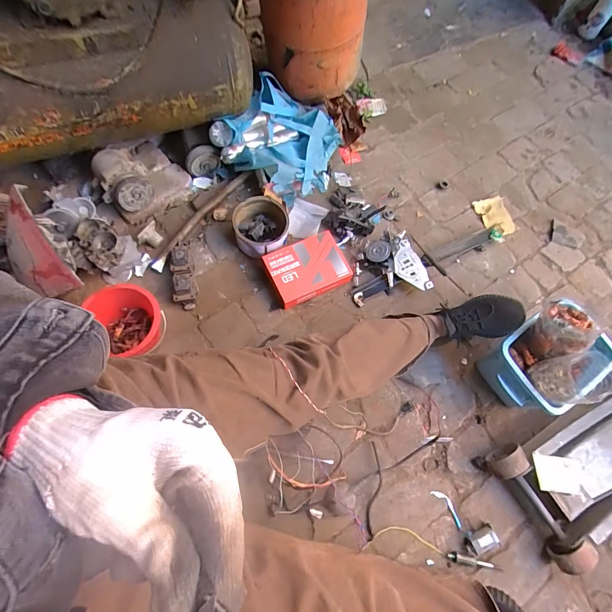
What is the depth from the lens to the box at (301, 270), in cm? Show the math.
Opposite edges: (272, 283), (343, 253)
True size across the line of sight ≈ 21.6 cm
Size in the image = √((343 - 272)² + (283 - 253)²) = 77 px
Focal length ≈ 360 px
Depth = focal length × true size / size in the image = 360 × 21.6 / 77 = 101.0 cm
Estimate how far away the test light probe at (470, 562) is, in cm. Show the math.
Opposite edges: (445, 554), (500, 571)
True size across the line of sight ≈ 12.6 cm
Size in the image = √((500 - 445)² + (571 - 554)²) = 58 px
Depth = focal length × true size / size in the image = 360 × 12.6 / 58 = 78.2 cm
